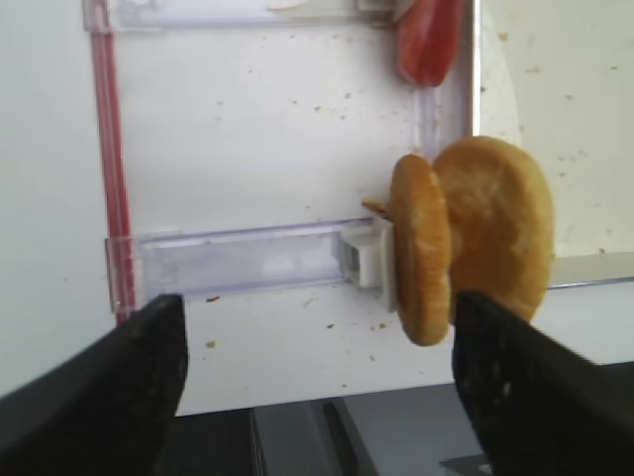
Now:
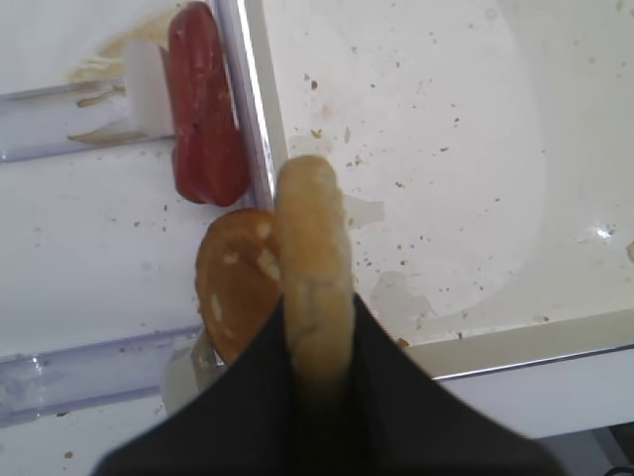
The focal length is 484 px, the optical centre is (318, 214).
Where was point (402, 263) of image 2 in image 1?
[561, 175]
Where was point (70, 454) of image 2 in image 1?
[213, 344]
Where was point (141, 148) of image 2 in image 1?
[333, 30]
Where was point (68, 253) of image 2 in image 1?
[246, 129]
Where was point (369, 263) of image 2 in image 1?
hidden
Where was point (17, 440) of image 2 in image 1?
hidden
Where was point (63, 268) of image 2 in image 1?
[239, 144]
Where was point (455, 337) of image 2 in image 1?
[599, 255]
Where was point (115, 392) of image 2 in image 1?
[271, 279]
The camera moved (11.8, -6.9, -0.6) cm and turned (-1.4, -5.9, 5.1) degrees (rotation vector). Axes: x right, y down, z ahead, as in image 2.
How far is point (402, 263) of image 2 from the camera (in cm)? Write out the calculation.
In image 1: (561, 175)
Lens distortion: small
Corrected for the turn = (561, 175) rotated by (1.4, 5.9, -5.1) degrees = (622, 135)
Disparity in x = 622 - 402 = 220 px
Pixels from centre = 622 - 318 = 304 px
Depth = (focal length * move right - pixels from centre * move ahead) / disparity = (484 * 11.8 - 304 * (-0.6)) / 220 = (5711.2 - (-182.4)) / 220 = 5893.6 / 220 = 26.8 cm
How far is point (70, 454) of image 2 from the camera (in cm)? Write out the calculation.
In image 1: (213, 344)
Lens distortion: small
Corrected for the turn = (213, 344) rotated by (1.4, 5.9, -5.1) degrees = (276, 336)
Disparity in x = 276 - 70 = 206 px
Pixels from centre = 276 - 318 = -42 px
Depth = (focal length * move right - pixels from centre * move ahead) / disparity = (484 * 11.8 - (-42) * (-0.6)) / 206 = (5711.2 - 25.2) / 206 = 5686 / 206 = 27.6 cm
